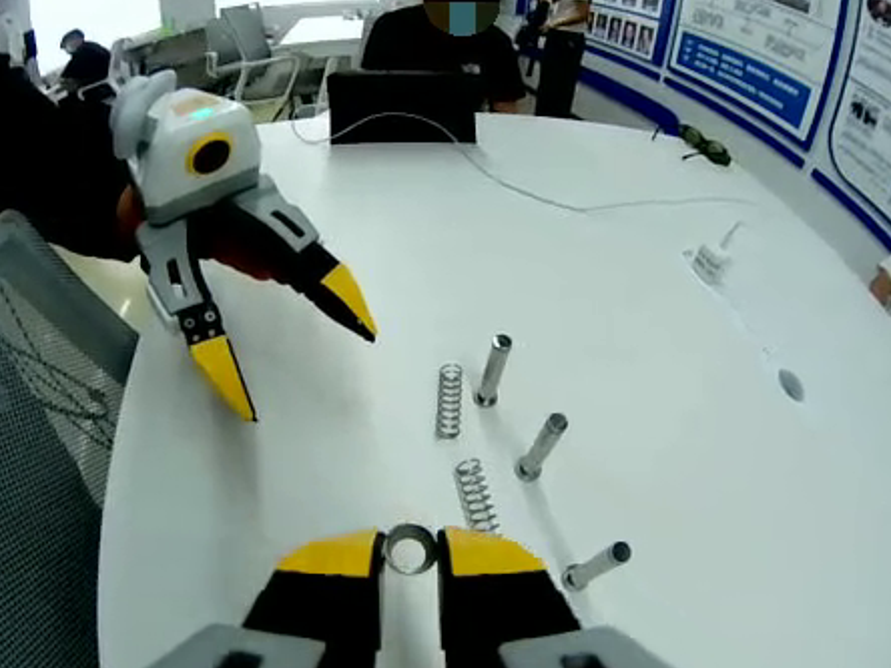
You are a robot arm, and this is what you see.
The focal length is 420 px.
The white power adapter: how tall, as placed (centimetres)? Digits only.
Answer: 3.9
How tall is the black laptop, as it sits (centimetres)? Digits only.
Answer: 9.9
